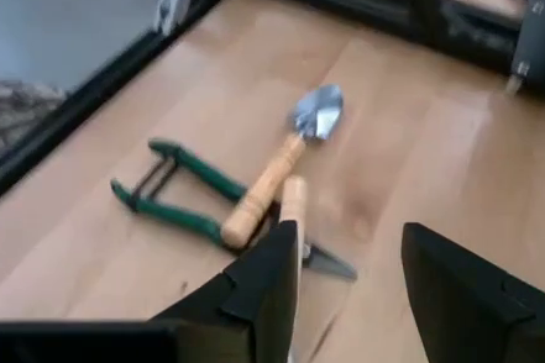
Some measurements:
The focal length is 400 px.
Dragging a cursor across the photo from the left edge to the right edge, which would it pass first, the green-handled pruning shears near column 213, row 177 or the trowel near column 299, row 137?
The green-handled pruning shears.
Answer false or true: in the wrist camera view, the gripper is to the left of the green-handled pruning shears near column 213, row 177.
False.
